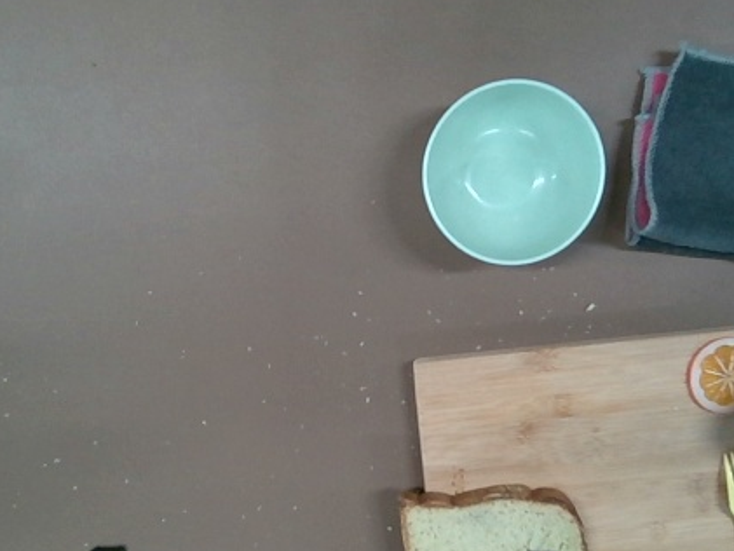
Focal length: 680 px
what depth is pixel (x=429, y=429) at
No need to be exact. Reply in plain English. Along the camera's viewing axis, pixel (x=429, y=429) is 51 centimetres out.
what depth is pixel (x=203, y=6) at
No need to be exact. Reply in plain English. Along the camera's viewing axis, pixel (x=203, y=6) is 50 centimetres out.
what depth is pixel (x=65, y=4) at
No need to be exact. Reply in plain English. Along the camera's viewing axis, pixel (x=65, y=4) is 50 centimetres out.
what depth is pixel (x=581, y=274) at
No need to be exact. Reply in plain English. Along the camera's viewing axis, pixel (x=581, y=274) is 51 centimetres out.
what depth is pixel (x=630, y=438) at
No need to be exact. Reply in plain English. Along the camera's viewing axis, pixel (x=630, y=438) is 51 centimetres out.
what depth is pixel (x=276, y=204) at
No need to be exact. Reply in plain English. Along the camera's viewing axis, pixel (x=276, y=204) is 51 centimetres out.
